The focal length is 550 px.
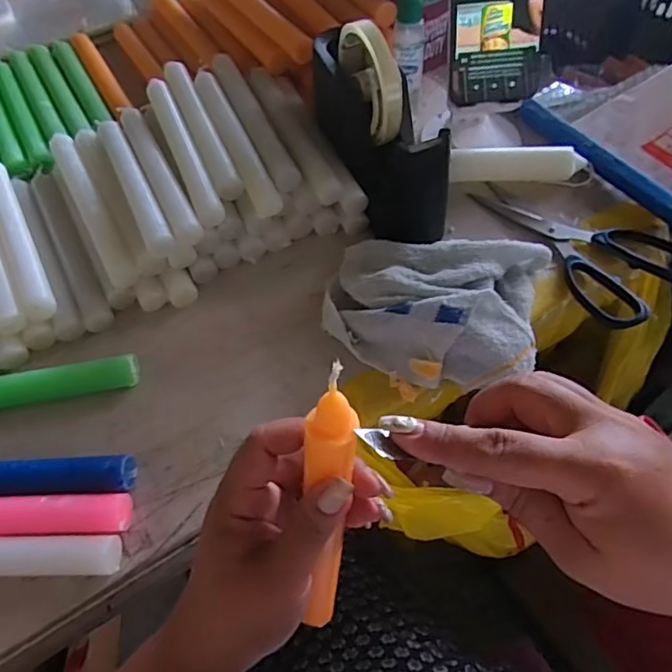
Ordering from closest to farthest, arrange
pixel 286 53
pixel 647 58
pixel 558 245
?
pixel 558 245 → pixel 286 53 → pixel 647 58

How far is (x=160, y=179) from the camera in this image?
0.463 metres

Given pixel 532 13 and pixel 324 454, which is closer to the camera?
pixel 324 454

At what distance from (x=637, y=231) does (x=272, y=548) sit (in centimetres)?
40.6

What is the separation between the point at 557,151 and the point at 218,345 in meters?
0.336

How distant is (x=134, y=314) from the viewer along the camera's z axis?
1.461 feet

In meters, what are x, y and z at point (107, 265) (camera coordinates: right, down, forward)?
(-0.178, -0.055, 0.433)

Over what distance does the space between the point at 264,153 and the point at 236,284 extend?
0.115m

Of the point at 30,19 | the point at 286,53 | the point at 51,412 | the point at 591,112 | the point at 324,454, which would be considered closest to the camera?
the point at 324,454

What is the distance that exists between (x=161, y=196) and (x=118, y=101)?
0.203m

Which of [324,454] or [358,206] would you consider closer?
[324,454]

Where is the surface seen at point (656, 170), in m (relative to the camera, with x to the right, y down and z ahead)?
(0.317, -0.164, 0.547)

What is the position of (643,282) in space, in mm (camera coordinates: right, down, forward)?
(266, -46, 479)

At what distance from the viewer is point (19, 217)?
0.473 meters

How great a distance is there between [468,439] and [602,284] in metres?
0.277

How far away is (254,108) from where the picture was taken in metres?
0.505

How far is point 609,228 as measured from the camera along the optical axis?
47.2cm

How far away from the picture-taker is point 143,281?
1.463ft

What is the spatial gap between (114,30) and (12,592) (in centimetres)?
62.5

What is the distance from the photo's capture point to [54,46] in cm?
64.9

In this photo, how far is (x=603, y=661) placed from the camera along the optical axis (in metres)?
0.604

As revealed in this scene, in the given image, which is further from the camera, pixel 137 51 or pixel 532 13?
pixel 137 51

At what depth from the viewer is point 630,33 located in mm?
801
